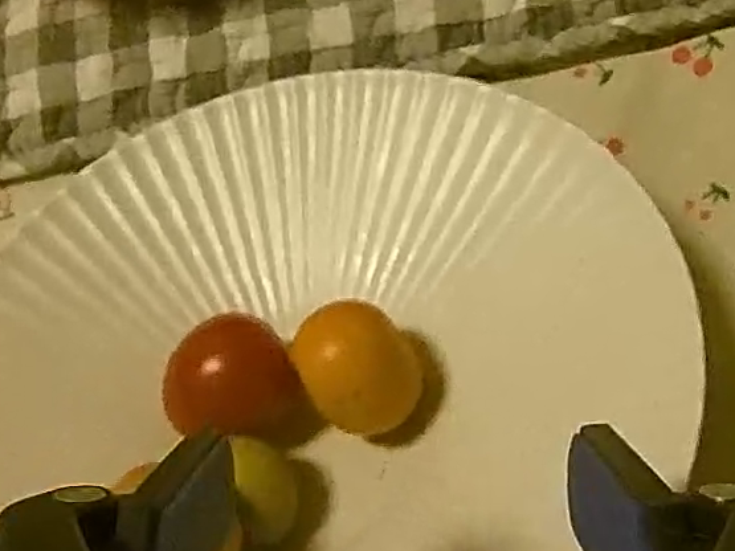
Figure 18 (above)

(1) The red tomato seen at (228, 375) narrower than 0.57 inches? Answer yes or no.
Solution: No.
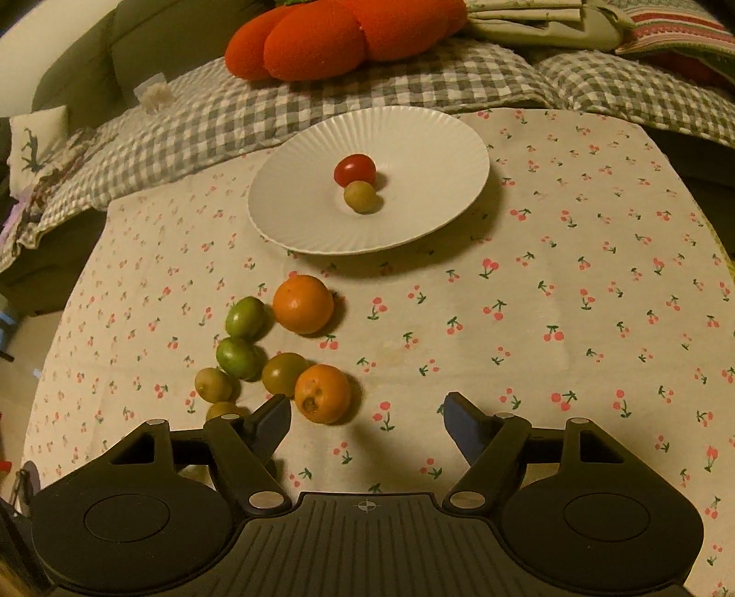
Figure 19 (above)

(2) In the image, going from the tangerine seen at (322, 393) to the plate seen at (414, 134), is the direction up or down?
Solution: Up.
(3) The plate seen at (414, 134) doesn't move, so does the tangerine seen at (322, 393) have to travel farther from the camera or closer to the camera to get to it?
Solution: Farther.
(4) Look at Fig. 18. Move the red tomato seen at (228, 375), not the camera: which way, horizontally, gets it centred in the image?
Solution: Right.
